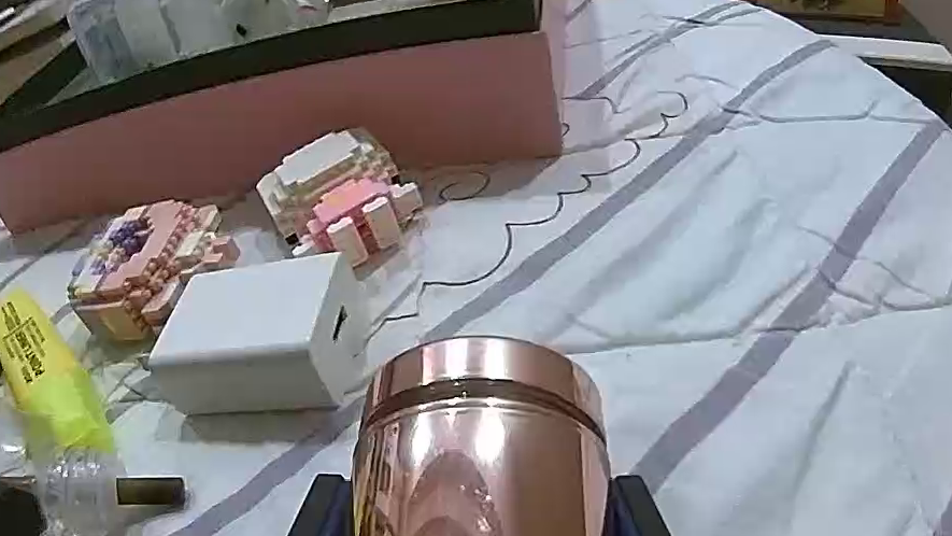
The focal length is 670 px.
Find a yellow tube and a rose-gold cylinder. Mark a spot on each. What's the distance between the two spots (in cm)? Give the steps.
Yellow tube: at (59, 404), depth ≈ 16.2 cm
Rose-gold cylinder: at (478, 447), depth ≈ 9.9 cm
Gap in the image plane ≈ 11.9 cm
Depth gap = 16.2 − 9.9 = 6.3 cm
Straight-line distance = √(gap in the image plane² + depth gap²) = √(11.9² + 6.3²) = 13.5 cm
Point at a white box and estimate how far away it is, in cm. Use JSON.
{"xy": [269, 335], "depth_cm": 15.5}
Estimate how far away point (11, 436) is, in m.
0.171
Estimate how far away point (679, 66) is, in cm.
25.1
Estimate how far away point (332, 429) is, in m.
0.156
